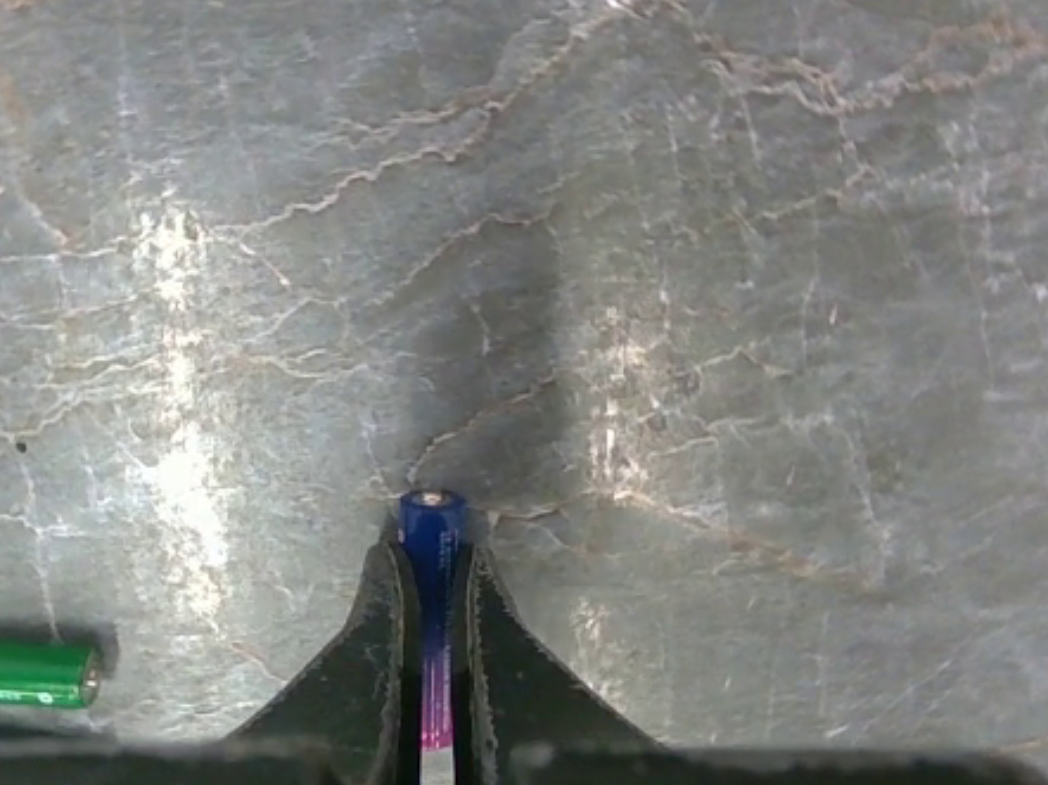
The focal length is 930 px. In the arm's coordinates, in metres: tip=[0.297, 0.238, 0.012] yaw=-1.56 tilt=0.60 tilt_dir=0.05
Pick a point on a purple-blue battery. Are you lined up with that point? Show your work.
Purple-blue battery: at (432, 513)
Spot straight below the gripper: (437, 567)
Offset right in the picture ≈ 0.000 m
Offset up in the picture ≈ 0.011 m
Picture right, in the arm's axes = (cos(yaw), sin(yaw)) = (cos(-1.56), sin(-1.56)) = (0.011, -1.000)
Picture up, in the arm's axes = (-sin(yaw), cos(yaw)) = (1.000, 0.011)
Move = offset right · picture right + offset up · picture up = 0.000 · (0.011, -1.000) + 0.011 · (1.000, 0.011) = (0.011, 0.000) m
Target = tip + move = (0.297, 0.238) + (0.011, 0.000) = (0.308, 0.238) m
Length of the move = √(0.011² + 0.000²) = 0.011 m
Lined up (within 0.02 m)? 0.011 < 0.02, so yes
